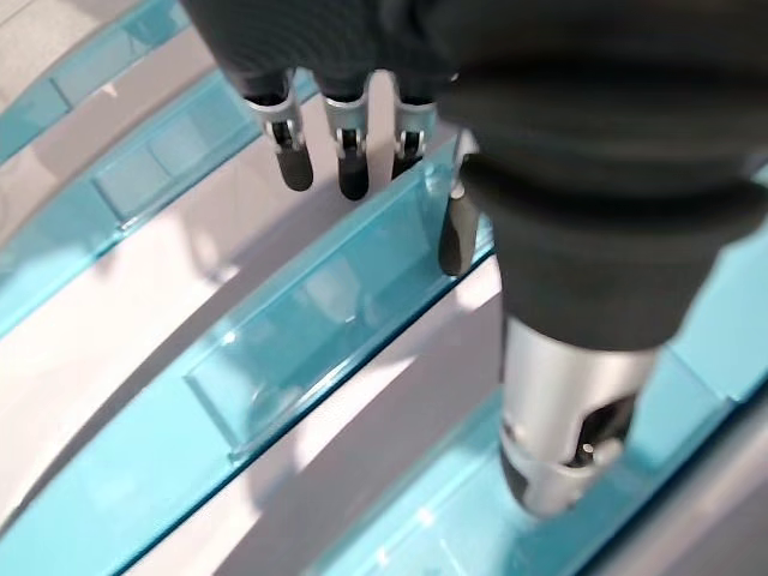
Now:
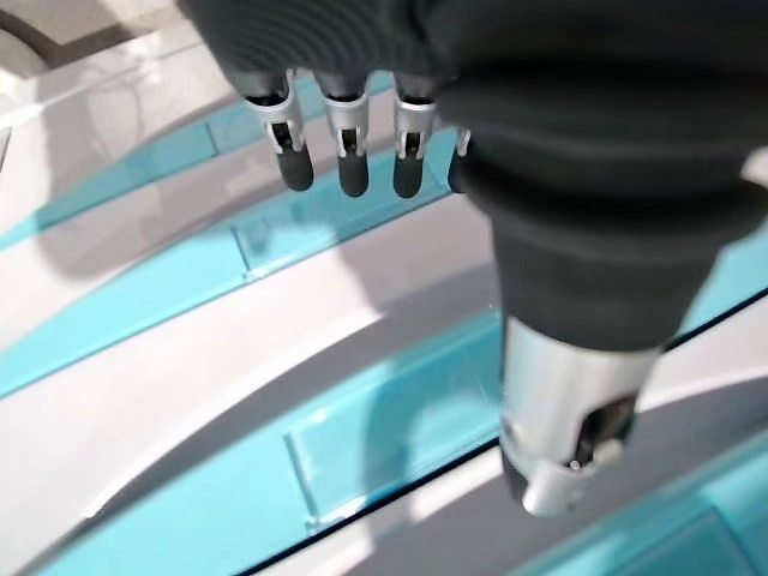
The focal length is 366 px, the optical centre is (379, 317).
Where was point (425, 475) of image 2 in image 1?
[345, 375]
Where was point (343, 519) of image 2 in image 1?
[271, 439]
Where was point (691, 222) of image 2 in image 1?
on the gripper
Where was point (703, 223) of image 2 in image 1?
on the gripper
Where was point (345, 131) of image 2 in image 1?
on the gripper
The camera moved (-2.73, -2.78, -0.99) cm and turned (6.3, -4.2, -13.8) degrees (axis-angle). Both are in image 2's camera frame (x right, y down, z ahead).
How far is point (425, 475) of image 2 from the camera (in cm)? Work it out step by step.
Same point in image 1: (345, 375)
Lens distortion: small
Corrected for the turn = (345, 375) rotated by (-6.3, 4.2, 13.8) degrees = (353, 410)
Parallax in x = 353 - 425 = -72 px
Pixels from centre = 353 - 379 = -26 px
Depth = (focal length * move right - pixels from centre * move ahead) / parallax = (366 * (-2.73) - (-26) * (-0.99)) / (-72) = (-999.18 - 25.74) / (-72) = -1024.92 / (-72) = 14.2 cm
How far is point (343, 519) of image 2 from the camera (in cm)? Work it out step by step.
Same point in image 1: (271, 439)
Lens distortion: small
Corrected for the turn = (271, 439) rotated by (-6.3, 4.2, 13.8) degrees = (265, 455)
Parallax in x = 265 - 343 = -78 px
Pixels from centre = 265 - 379 = -114 px
Depth = (focal length * move right - pixels from centre * move ahead) / parallax = (366 * (-2.73) - (-114) * (-0.99)) / (-78) = (-999.18 - 112.86) / (-78) = -1112.04 / (-78) = 14.3 cm
